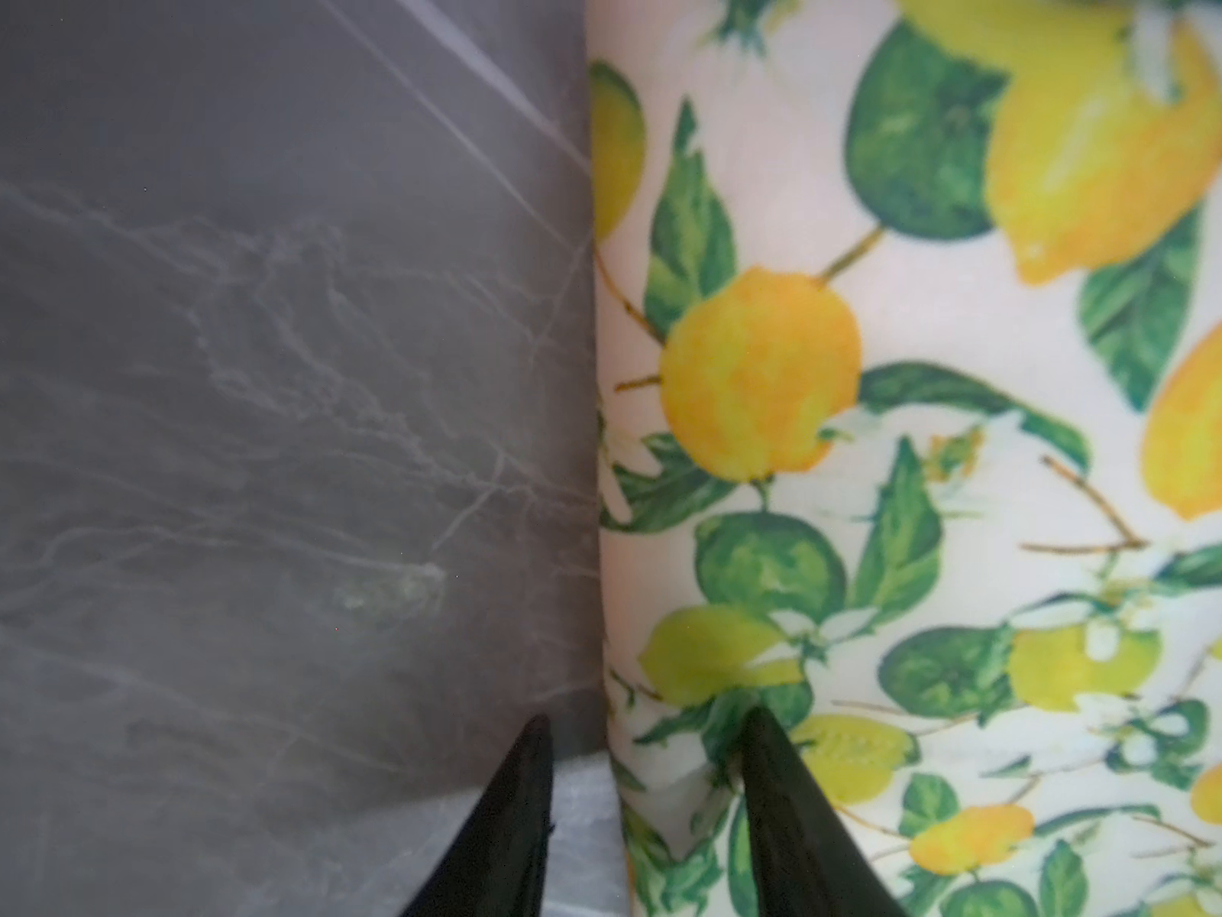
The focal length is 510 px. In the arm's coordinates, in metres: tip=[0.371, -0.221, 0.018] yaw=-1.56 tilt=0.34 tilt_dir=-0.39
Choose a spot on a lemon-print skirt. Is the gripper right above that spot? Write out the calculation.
Lemon-print skirt: at (998, 253)
Going straight down, the gripper lands at: (647, 746)
Offset right in the image ≈ 0.038 m
Offset up in the image ≈ 0.077 m
Image right, in the arm's axes = (cos(yaw), sin(yaw)) = (cos(-1.56), sin(-1.56)) = (0.011, -1.000)
Image up, in the arm's axes = (-sin(yaw), cos(yaw)) = (1.000, 0.011)
Move = offset right × image right + offset up × image up = 0.038 × (0.011, -1.000) + 0.077 × (1.000, 0.011) = (0.077, -0.037) m
New position = tip + move = (0.371, -0.221) + (0.077, -0.037) = (0.448, -0.258) m
Distance to move = √(0.077² + (-0.037)²) = 0.085 m
Lined up (within 0.02 m)? 0.085 ≥ 0.02, so no
